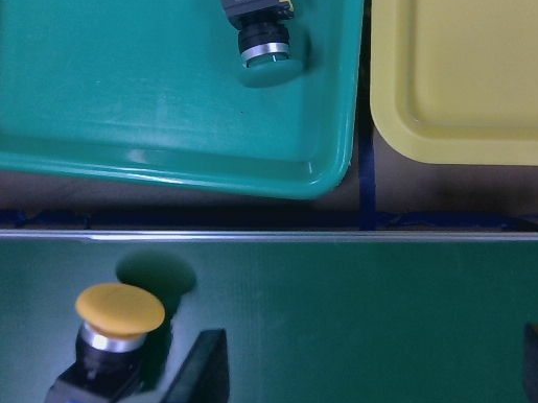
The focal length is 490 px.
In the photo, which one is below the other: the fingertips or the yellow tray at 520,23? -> The fingertips
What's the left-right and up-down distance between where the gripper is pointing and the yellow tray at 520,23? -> Right 0.100 meters; up 0.126 meters
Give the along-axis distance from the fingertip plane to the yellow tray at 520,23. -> Roughly 0.152 meters
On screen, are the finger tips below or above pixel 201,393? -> Above
